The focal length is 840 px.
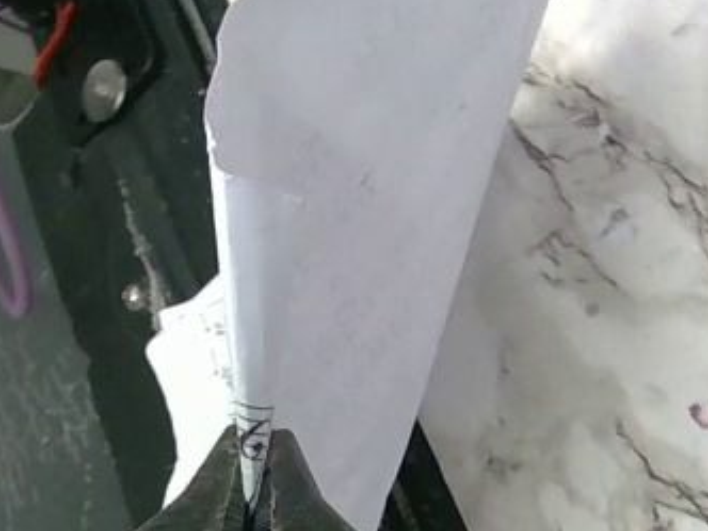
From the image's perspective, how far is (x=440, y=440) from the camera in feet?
0.924

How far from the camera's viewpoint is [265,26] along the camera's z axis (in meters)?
0.111

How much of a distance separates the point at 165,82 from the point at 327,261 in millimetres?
278

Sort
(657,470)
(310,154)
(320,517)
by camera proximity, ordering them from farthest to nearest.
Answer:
(657,470) → (310,154) → (320,517)

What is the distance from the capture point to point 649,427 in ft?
0.802

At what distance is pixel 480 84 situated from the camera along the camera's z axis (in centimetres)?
16.6

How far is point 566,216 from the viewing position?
266 mm

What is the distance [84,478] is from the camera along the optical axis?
1.260 ft

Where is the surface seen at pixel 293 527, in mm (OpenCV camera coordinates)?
(-7, 30, 93)

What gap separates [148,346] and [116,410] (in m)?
0.037

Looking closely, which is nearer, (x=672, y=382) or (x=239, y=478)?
(x=239, y=478)

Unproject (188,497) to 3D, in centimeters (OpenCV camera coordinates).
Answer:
(-2.1, 3.0, 10.4)

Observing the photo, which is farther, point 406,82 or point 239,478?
point 406,82

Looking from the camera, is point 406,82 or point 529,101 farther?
point 529,101

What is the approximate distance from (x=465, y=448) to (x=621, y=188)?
9.5 centimetres

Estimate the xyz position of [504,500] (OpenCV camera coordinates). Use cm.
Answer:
(4.8, 7.5, 26.6)

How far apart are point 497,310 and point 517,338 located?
0.45 inches

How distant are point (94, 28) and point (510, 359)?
263 mm

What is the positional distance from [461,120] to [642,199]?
113 mm

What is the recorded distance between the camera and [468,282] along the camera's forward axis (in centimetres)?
28.4

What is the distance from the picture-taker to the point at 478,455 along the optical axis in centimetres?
27.3

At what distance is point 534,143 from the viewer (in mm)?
276

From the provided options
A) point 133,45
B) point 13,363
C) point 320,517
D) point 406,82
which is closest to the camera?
point 320,517
